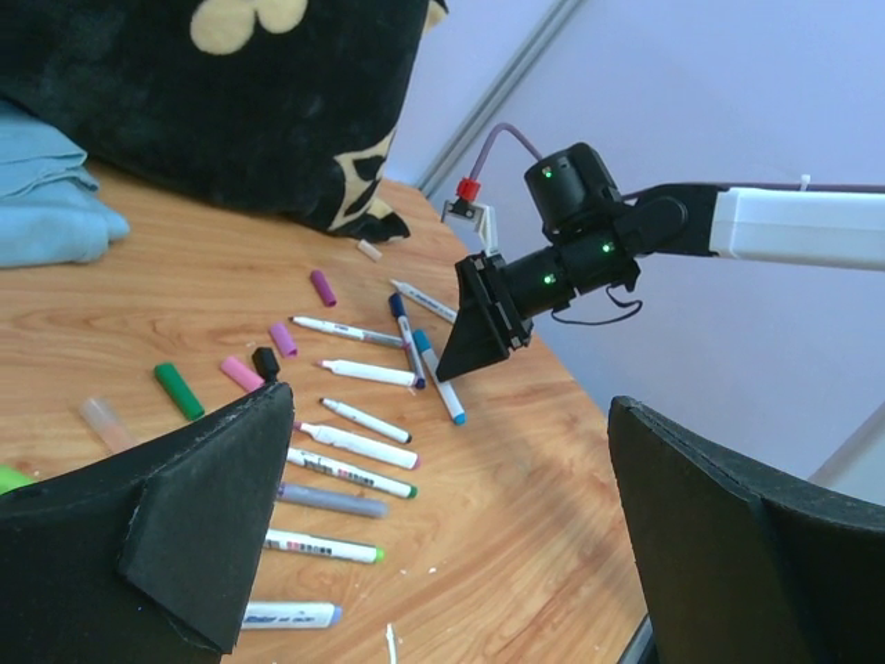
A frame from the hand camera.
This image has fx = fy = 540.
To grasp the white pen at 333,436, the jaws have to slide left.
